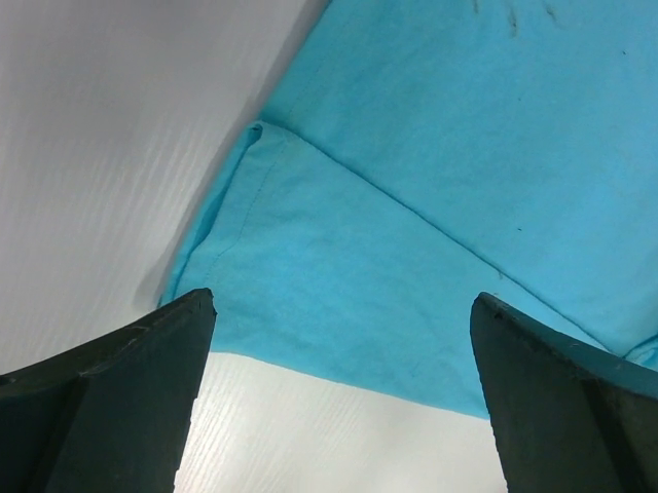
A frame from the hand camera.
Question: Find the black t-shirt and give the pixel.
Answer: Not found.

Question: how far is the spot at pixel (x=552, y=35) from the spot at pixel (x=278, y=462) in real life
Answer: 31.0 cm.

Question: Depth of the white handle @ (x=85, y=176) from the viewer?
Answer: White handle not found.

